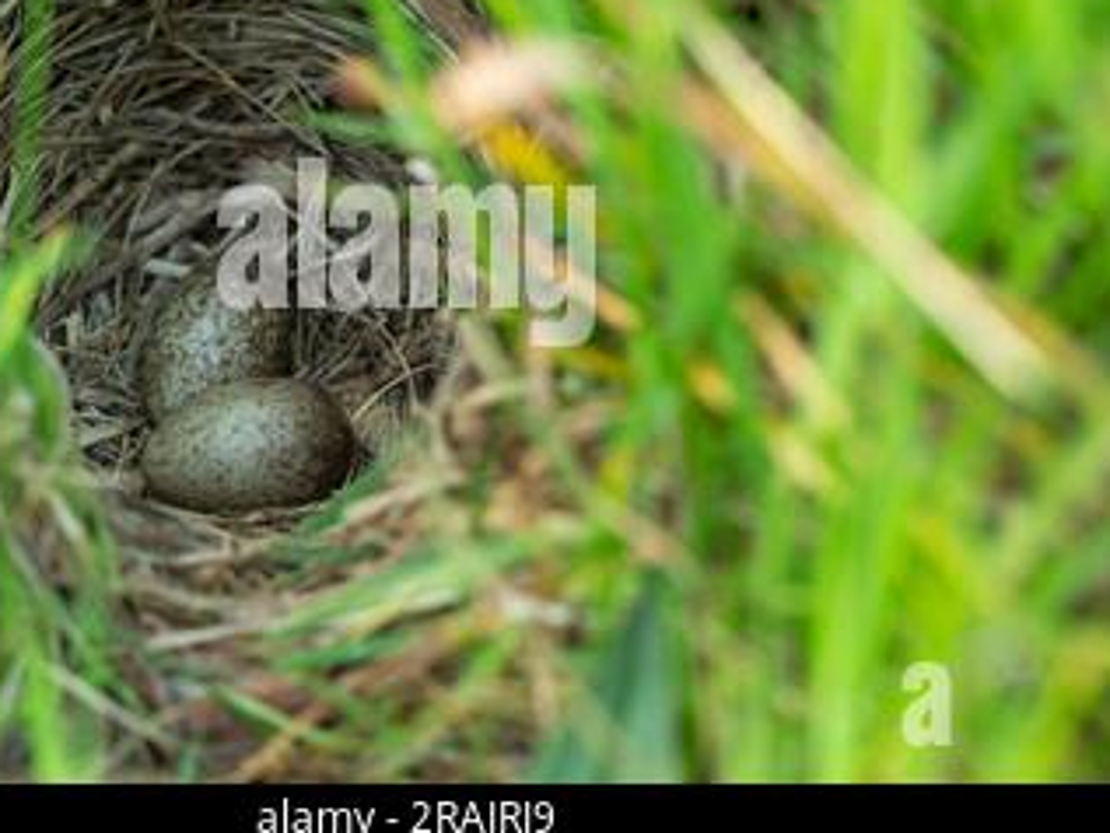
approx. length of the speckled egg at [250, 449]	2 centimetres
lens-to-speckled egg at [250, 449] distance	44 centimetres
